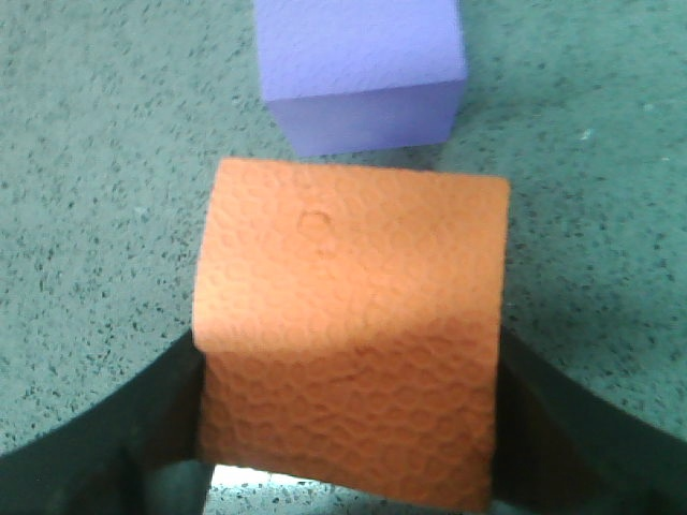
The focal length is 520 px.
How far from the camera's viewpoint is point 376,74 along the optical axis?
0.508 feet

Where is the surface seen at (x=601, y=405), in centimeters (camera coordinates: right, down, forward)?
(3.8, 2.5, 7.9)

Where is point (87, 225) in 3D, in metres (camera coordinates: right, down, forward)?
(-0.107, -0.003, 0.222)

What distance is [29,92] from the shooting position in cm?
23.3

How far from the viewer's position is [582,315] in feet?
0.647

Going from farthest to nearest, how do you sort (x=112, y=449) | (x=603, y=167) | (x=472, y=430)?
(x=603, y=167) > (x=472, y=430) > (x=112, y=449)

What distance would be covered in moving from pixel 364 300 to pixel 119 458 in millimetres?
45

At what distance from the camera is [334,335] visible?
0.093 metres

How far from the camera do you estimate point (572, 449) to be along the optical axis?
0.070 m

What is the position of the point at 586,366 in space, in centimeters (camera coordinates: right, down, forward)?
(8.9, 4.9, 19.4)

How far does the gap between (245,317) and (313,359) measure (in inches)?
0.58

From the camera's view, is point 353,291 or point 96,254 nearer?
point 353,291

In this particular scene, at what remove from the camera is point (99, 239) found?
8.67 inches

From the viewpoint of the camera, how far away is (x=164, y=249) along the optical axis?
8.54 inches

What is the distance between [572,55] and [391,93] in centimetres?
9.8

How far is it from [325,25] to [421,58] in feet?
0.101

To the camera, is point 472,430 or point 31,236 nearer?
point 472,430

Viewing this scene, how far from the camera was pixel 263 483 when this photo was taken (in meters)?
0.200

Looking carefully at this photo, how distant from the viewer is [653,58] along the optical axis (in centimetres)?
20.8

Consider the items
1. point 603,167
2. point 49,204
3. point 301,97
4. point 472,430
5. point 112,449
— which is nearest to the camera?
point 112,449

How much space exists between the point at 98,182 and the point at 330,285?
16.7cm

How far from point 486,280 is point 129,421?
6.2cm

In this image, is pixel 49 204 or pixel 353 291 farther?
pixel 49 204
